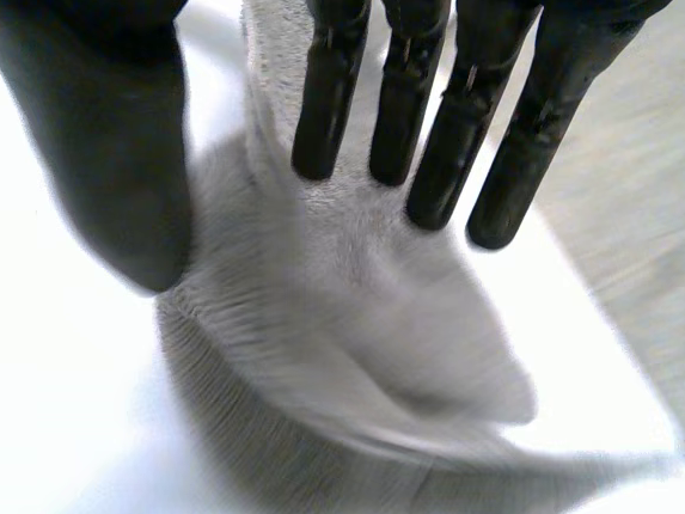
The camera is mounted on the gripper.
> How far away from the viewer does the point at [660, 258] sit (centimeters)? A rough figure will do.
60 cm.
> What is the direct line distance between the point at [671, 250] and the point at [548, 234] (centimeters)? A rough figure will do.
16 cm.
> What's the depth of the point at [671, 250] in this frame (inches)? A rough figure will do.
23 in.
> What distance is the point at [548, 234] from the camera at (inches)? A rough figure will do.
27 in.
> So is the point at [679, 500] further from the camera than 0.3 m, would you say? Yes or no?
Yes.
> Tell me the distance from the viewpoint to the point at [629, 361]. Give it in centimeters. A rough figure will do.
60 cm.
